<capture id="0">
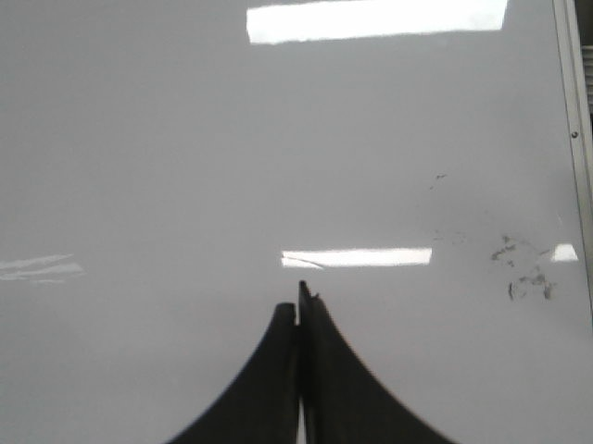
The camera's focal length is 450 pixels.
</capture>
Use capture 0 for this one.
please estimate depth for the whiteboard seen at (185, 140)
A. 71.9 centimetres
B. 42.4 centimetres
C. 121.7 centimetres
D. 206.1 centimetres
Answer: B
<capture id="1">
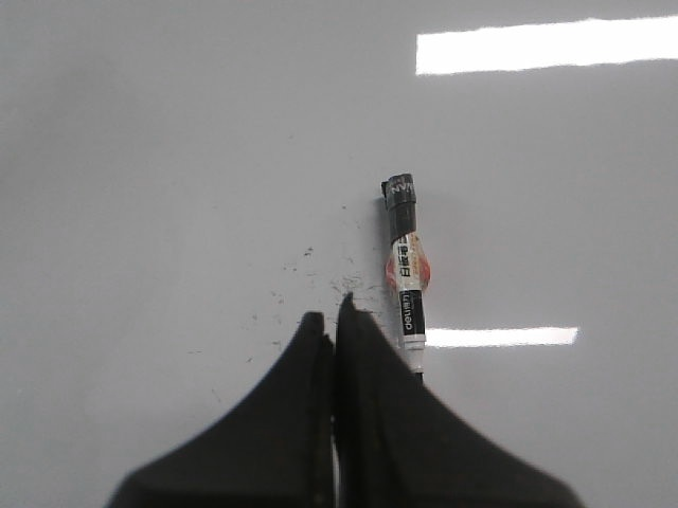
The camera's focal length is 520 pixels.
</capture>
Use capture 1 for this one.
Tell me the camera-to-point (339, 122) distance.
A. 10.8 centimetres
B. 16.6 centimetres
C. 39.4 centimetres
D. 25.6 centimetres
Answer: C
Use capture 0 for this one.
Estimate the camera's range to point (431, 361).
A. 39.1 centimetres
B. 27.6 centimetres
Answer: A
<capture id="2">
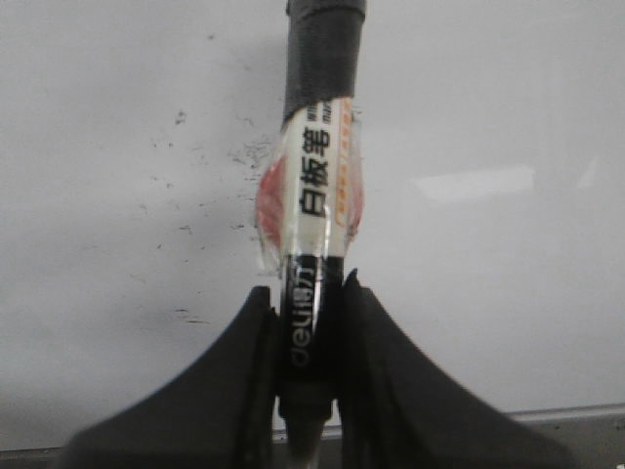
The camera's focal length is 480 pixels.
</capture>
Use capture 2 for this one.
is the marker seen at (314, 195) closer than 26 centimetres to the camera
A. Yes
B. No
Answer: A
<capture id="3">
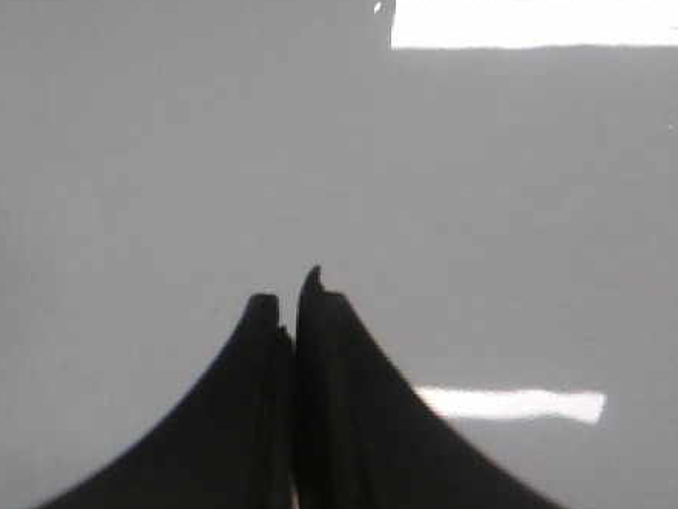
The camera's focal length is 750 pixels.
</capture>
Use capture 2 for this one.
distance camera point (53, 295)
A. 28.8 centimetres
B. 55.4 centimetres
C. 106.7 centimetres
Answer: A
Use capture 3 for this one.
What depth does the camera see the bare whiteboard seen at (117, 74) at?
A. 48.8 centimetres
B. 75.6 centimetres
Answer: A
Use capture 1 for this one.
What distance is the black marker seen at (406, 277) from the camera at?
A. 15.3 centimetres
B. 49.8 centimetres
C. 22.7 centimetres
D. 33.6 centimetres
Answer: D
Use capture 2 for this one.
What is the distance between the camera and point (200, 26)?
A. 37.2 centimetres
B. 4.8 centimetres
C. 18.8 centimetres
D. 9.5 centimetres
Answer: C
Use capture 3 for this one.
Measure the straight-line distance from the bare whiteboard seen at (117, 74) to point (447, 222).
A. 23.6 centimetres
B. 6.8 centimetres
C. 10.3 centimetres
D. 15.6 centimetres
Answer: A
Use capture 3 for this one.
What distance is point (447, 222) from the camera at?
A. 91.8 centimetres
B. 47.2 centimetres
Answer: B
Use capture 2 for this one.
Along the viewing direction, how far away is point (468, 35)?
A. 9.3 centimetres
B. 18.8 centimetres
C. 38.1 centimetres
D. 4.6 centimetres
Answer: B
